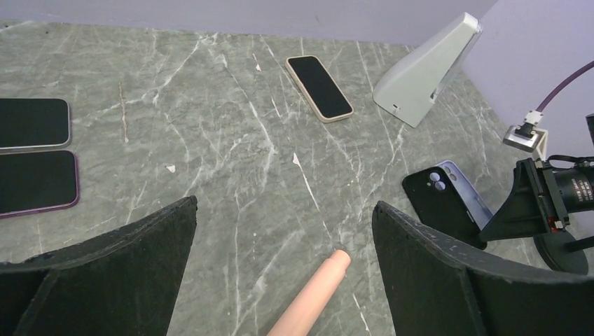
Query: Looking at this photo, what's the depth of the spot at pixel <383, 319>?
Result: 384 mm
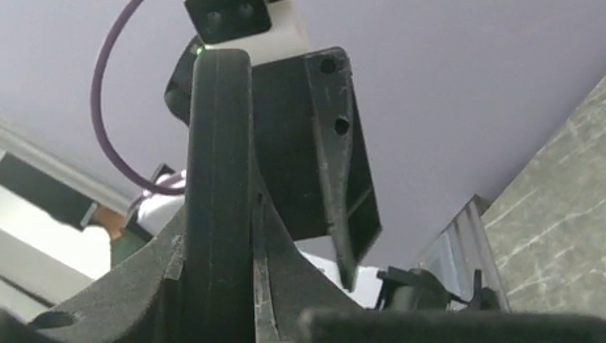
Query: Looking at this photo, what's the depth of the spot at pixel <395, 86>?
Result: 815 mm
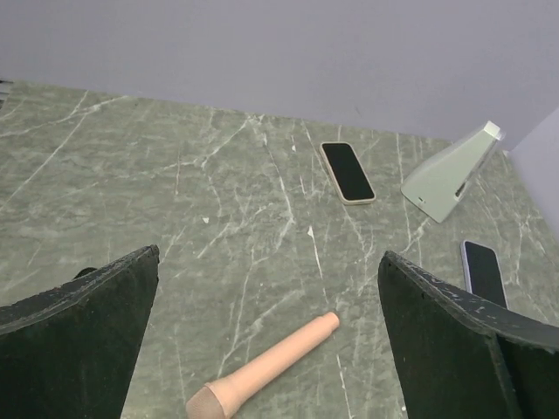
Query: Looking at this photo, what's the depth of the spot at pixel <341, 100>?
Result: 789 mm
